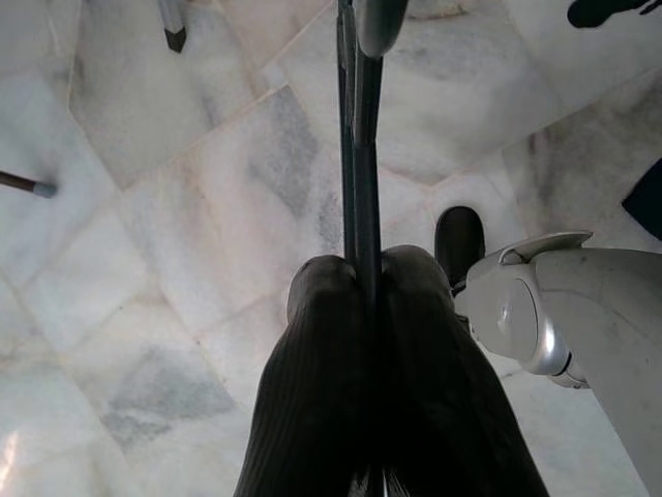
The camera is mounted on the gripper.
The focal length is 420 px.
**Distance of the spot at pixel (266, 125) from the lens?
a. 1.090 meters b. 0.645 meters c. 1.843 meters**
b

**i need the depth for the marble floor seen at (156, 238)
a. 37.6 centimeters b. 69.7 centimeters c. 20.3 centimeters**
b

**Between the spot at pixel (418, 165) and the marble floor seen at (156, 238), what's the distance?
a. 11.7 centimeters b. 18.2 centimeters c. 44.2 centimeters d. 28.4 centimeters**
c

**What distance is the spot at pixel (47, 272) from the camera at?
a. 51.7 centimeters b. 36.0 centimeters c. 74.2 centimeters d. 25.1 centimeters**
c

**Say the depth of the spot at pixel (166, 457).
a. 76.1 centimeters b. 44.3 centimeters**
a

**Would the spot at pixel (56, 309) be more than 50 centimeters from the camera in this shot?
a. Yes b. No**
a

